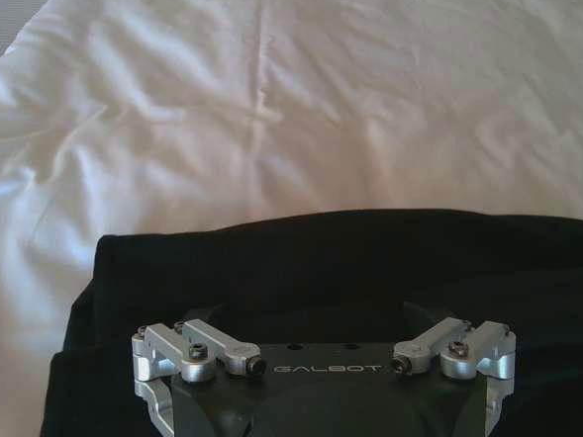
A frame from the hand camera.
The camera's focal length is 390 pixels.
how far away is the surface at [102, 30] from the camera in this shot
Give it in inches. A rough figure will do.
The surface at [102, 30] sits about 18 inches away.
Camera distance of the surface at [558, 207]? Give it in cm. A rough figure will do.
Looks like 31 centimetres.
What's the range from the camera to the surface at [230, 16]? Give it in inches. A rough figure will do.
About 18 inches from the camera.
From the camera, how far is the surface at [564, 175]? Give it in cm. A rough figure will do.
Somewhere near 34 centimetres.
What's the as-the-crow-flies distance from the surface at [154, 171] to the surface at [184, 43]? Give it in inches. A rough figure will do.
Around 8 inches.
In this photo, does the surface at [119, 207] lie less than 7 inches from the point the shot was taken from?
No.
